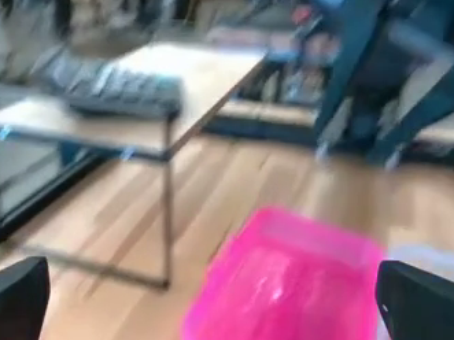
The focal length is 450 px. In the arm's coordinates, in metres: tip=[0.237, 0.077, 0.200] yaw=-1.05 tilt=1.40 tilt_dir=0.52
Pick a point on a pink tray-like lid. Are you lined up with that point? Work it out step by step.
Pink tray-like lid: at (283, 311)
Going straight down, the gripper lands: below the image
Gap right in the image ≈ 0.078 m
Gap up in the image ≈ 0.213 m
Image right, in the arm's axes = (cos(yaw), sin(yaw)) = (cos(-1.05), sin(-1.05)) = (0.498, -0.867)
Image up, in the arm's axes = (-sin(yaw), cos(yaw)) = (0.867, 0.498)
Move = gap right × image right + gap up × image up = 0.078 × (0.498, -0.867) + 0.213 × (0.867, 0.498) = (0.224, 0.038) m
Target = tip + move = (0.237, 0.077) + (0.224, 0.038) = (0.461, 0.115) m
Length of the move = √(0.224² + 0.038²) = 0.227 m
Lined up (within 0.02 m)? 0.227 ≥ 0.02, so no
